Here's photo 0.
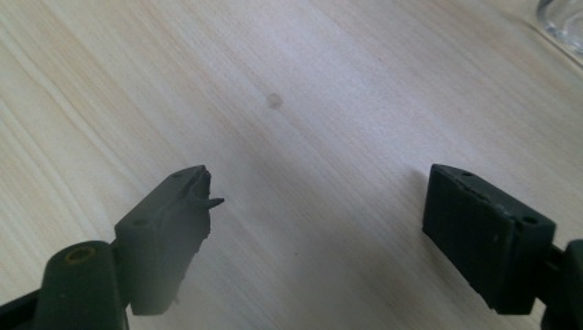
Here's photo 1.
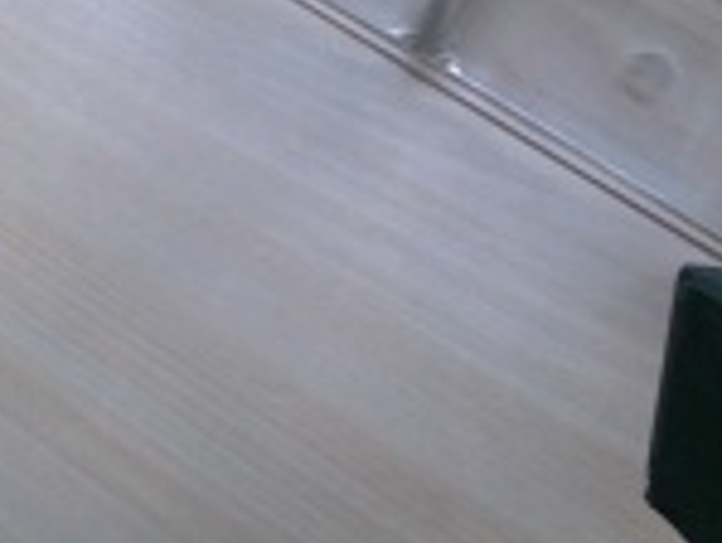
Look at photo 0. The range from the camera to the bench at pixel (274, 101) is 11.8 cm.
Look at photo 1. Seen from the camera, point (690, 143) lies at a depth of 22.3 cm.
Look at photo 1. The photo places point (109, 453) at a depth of 21.2 cm.
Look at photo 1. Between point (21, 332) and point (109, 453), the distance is 3.1 cm.
